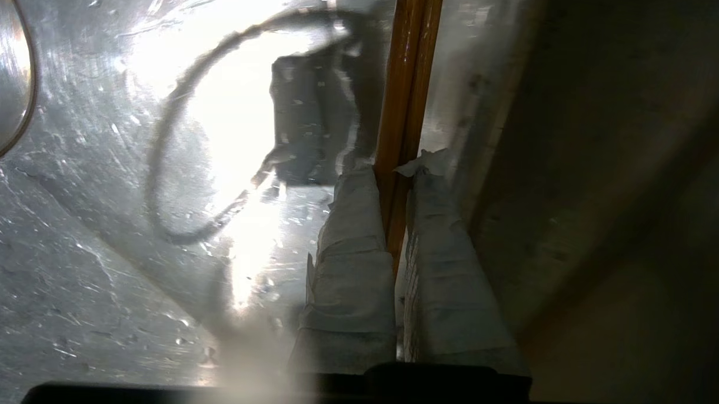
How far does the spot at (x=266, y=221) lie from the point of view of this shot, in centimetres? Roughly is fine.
18

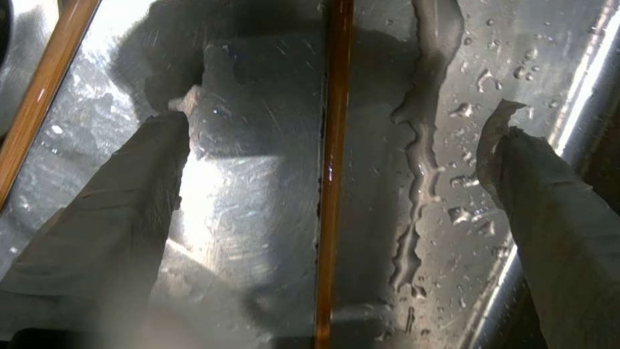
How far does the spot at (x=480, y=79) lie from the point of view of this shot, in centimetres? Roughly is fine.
15

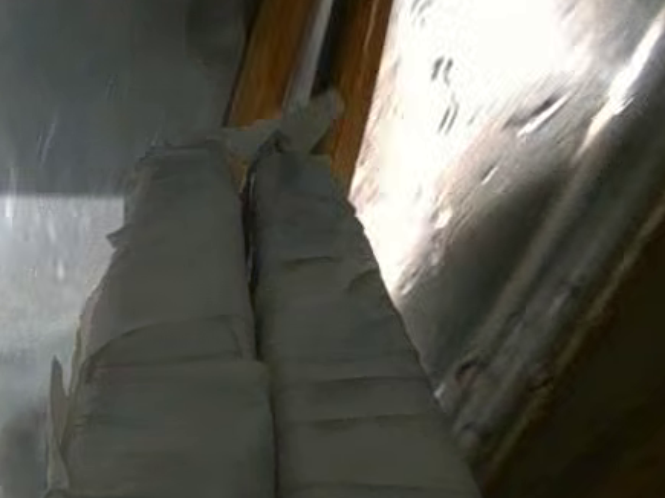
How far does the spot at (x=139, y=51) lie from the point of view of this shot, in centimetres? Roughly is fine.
15

